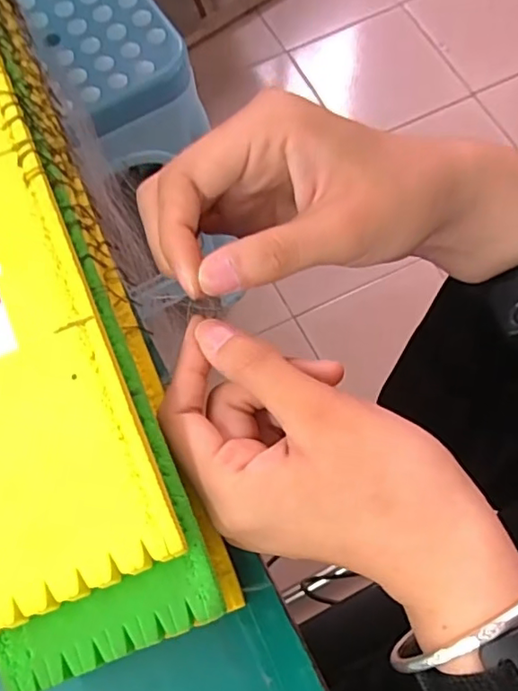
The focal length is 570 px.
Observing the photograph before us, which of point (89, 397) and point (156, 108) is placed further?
point (156, 108)

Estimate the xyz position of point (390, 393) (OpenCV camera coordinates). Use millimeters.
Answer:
(132, 54, 586)

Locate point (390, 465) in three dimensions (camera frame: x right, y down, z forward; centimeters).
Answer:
(4.5, 4.3, 19.5)

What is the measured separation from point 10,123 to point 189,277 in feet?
0.325

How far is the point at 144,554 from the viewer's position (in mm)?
171

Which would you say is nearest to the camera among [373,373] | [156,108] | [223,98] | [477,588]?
[477,588]

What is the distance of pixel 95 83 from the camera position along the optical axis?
739 mm

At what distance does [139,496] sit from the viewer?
0.583 feet

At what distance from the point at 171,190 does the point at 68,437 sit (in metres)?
0.101

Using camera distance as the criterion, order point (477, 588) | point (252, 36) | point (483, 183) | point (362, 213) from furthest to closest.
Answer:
1. point (252, 36)
2. point (483, 183)
3. point (362, 213)
4. point (477, 588)

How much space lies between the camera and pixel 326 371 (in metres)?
0.226

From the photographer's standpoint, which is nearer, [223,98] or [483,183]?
[483,183]

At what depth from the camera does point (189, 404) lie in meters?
0.220

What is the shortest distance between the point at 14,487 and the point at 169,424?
6.0 cm

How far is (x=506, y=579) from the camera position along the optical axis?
18.2cm

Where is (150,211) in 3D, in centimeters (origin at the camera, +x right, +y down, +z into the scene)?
(-4.6, -5.2, 24.4)

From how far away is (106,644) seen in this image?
0.170m

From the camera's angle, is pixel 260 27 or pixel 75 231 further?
pixel 260 27

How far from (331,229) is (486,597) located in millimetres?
144

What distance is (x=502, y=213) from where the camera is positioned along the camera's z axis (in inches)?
10.83

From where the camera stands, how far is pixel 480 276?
30.9 cm

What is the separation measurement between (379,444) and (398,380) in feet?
1.307

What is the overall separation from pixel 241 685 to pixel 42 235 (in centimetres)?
18.8
